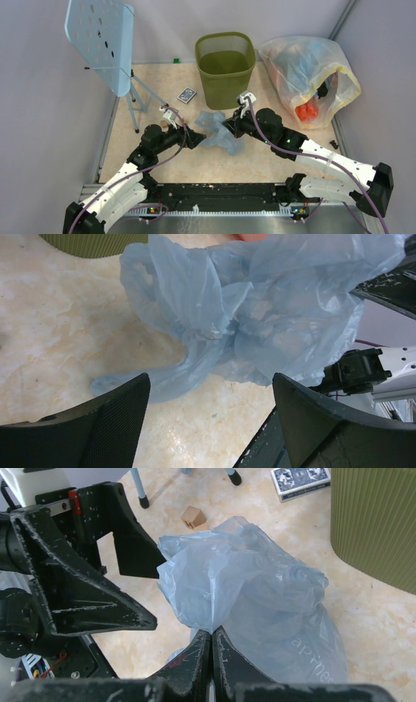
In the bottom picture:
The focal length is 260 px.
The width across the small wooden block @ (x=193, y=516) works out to 4 centimeters.
